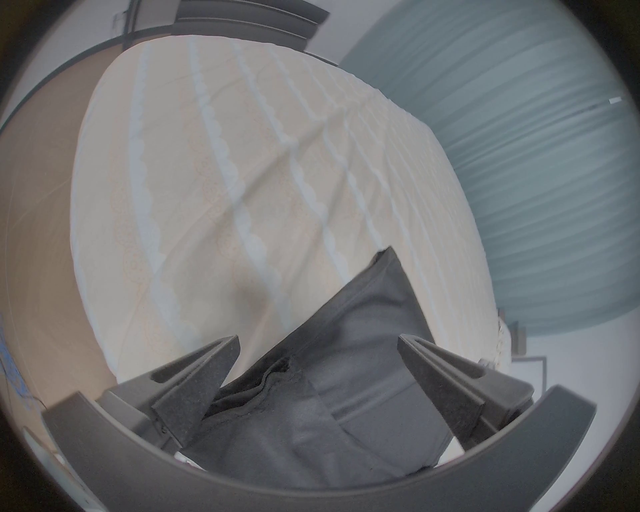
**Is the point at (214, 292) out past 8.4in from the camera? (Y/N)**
N

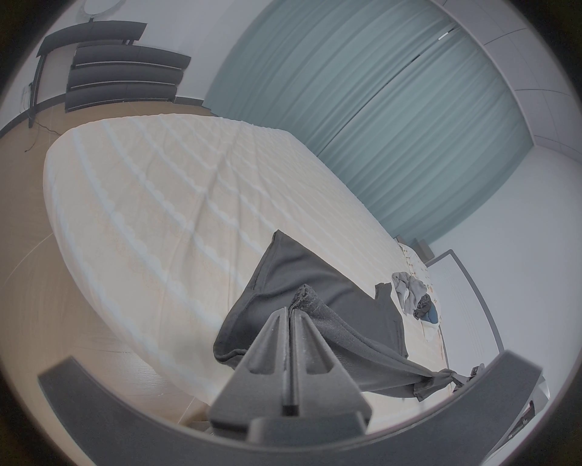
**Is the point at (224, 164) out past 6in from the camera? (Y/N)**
Y

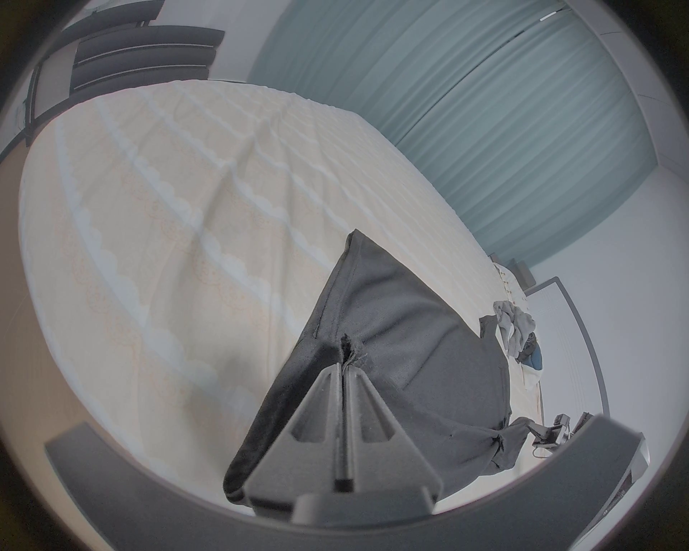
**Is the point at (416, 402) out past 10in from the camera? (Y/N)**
N

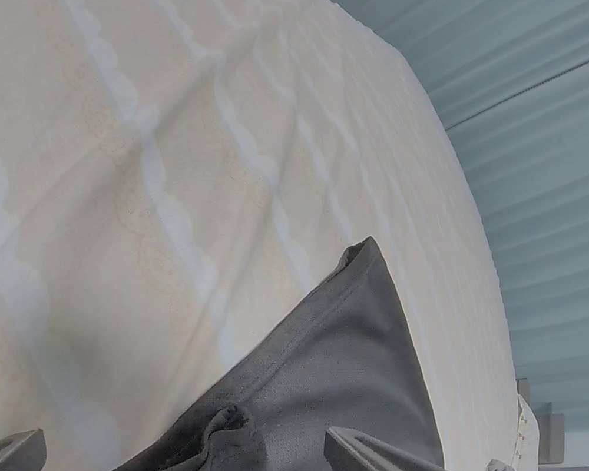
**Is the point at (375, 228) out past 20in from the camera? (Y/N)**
N

